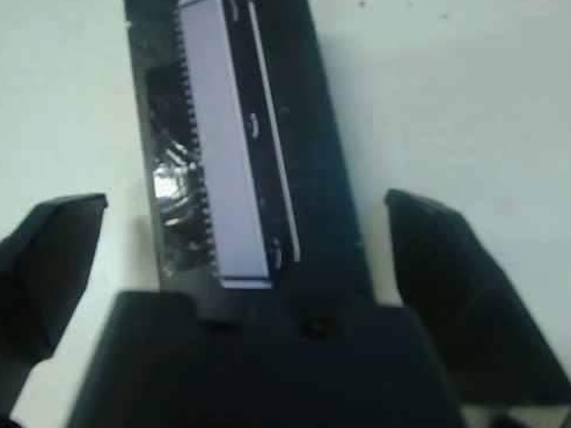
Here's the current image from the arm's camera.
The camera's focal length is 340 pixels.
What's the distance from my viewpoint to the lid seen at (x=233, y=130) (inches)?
That's 3.7 inches.
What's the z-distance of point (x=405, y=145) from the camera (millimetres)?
Approximately 126 millimetres.
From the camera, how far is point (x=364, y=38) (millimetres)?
Around 139 millimetres.
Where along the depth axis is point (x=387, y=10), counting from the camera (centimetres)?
The depth is 14.2 centimetres.
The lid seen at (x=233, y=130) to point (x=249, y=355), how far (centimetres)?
Somewhere around 6.3 centimetres.
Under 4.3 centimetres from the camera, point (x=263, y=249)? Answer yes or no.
No
